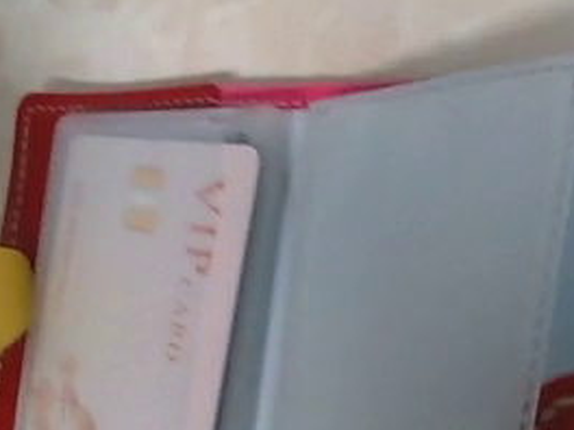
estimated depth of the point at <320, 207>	125 mm
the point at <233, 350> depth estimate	134 mm
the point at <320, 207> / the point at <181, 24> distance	60 mm
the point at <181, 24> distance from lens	167 mm
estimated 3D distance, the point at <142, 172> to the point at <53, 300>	35 mm
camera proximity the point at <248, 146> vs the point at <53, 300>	the point at <248, 146>
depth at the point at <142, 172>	154 mm
